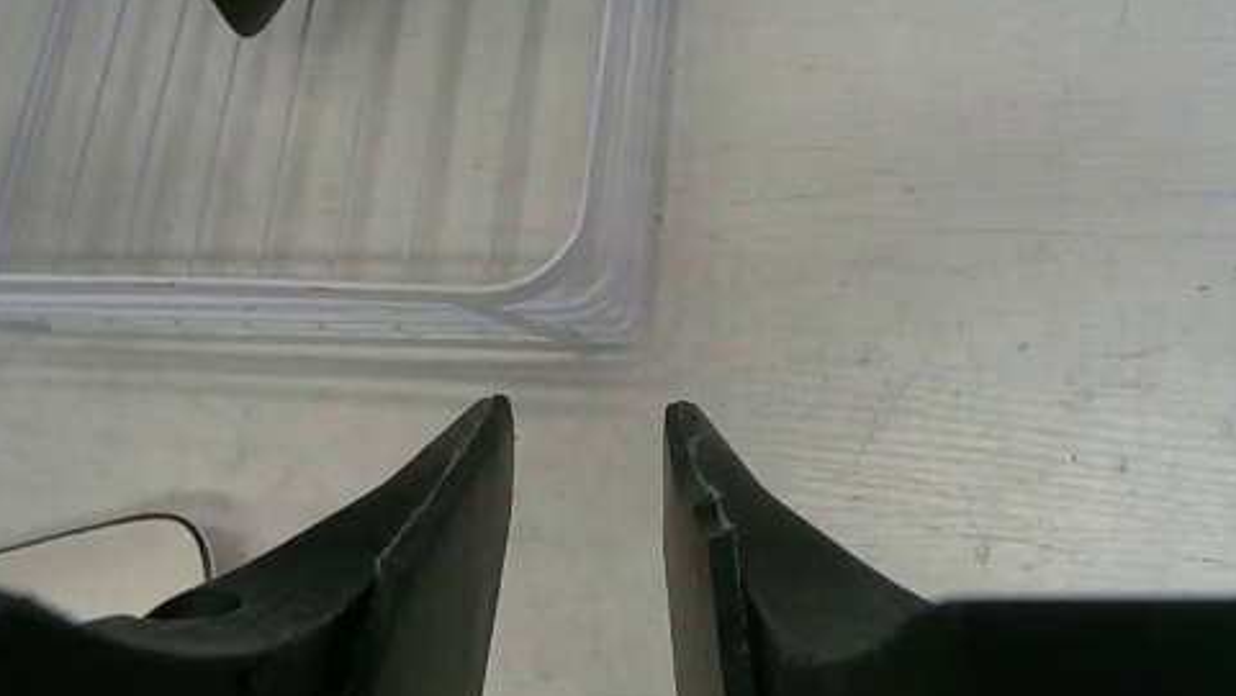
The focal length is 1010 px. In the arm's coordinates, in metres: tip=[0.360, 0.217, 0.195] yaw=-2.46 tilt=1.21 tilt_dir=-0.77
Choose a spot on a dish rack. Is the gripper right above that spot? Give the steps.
Dish rack: at (57, 152)
Spot straight below the gripper: (771, 536)
Offset right in the image ≈ -0.302 m
Offset up in the image ≈ 0.165 m
Image right, in the arm's axes = (cos(yaw), sin(yaw)) = (cos(-2.46), sin(-2.46)) = (-0.777, -0.630)
Image up, in the arm's axes = (-sin(yaw), cos(yaw)) = (0.630, -0.777)
Move = offset right · image right + offset up · image up = -0.302 · (-0.777, -0.630) + 0.165 · (0.630, -0.777) = (0.339, 0.062) m
Target = tip + move = (0.360, 0.217) + (0.339, 0.062) = (0.699, 0.279) m
Length of the move = √(0.339² + 0.062²) = 0.345 m
Lined up (within 0.02 m)? 0.345 ≥ 0.02, so no
